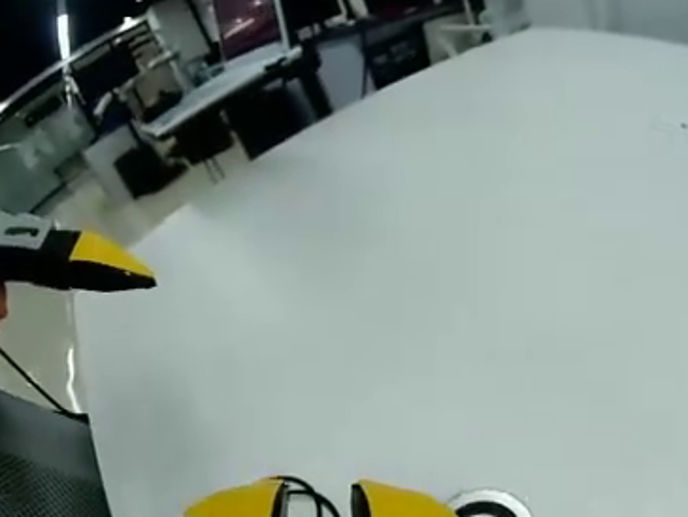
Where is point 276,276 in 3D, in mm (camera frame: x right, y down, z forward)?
(-53, 14, 306)

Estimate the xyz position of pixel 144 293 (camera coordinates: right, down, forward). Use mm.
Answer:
(-197, 33, 358)

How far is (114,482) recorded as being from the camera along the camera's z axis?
18.8 cm

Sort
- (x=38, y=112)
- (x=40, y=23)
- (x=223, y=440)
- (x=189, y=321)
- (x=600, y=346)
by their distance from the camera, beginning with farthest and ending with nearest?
(x=38, y=112)
(x=40, y=23)
(x=189, y=321)
(x=223, y=440)
(x=600, y=346)

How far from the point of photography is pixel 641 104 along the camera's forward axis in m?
0.366

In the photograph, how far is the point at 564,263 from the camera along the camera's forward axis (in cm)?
22.4

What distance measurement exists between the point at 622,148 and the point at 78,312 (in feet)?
1.968

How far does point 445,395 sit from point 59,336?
2504 mm

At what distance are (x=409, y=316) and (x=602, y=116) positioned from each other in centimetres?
34.9

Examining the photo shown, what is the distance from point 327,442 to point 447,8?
2420mm

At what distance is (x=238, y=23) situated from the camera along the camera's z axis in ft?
2.167

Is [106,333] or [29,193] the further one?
[29,193]

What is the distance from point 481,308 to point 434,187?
150 millimetres

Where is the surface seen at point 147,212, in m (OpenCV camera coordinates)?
(-1.594, -0.397, 2.971)

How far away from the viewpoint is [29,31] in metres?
2.838

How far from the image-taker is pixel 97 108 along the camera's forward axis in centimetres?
302.5

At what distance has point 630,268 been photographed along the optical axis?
7.88 inches

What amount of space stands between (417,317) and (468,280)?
4.2cm

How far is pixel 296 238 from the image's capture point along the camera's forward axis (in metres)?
0.343

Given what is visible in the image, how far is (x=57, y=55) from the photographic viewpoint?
3576 mm

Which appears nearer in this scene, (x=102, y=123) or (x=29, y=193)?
(x=102, y=123)

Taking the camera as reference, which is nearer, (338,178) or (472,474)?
(472,474)

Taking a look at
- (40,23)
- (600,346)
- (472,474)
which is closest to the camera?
(472,474)
